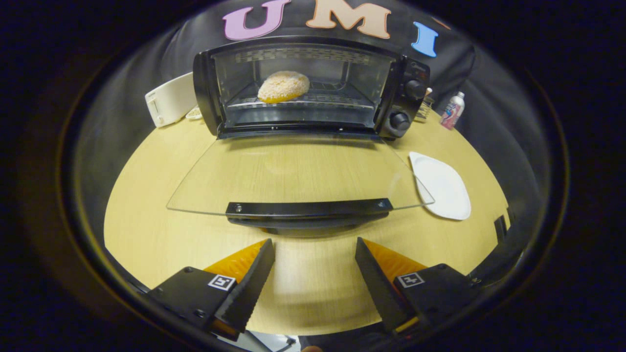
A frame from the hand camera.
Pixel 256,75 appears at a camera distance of 10.7 inches.
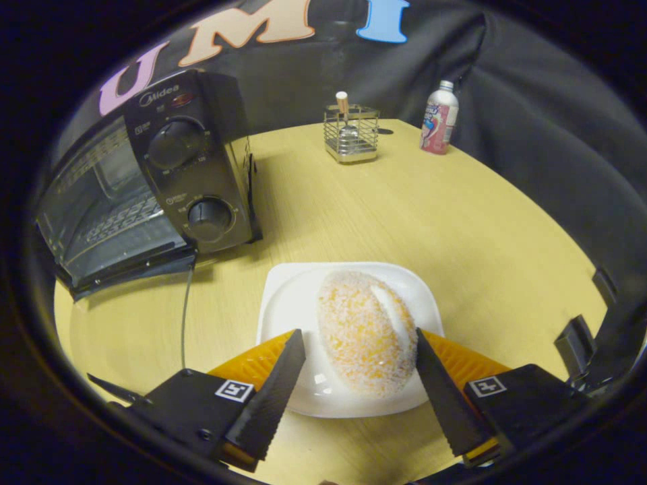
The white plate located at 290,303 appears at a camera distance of 6.4 inches.
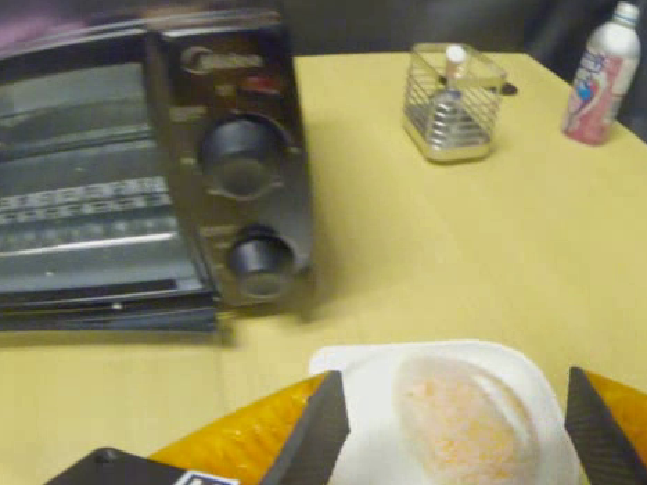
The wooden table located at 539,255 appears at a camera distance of 12.3 inches.
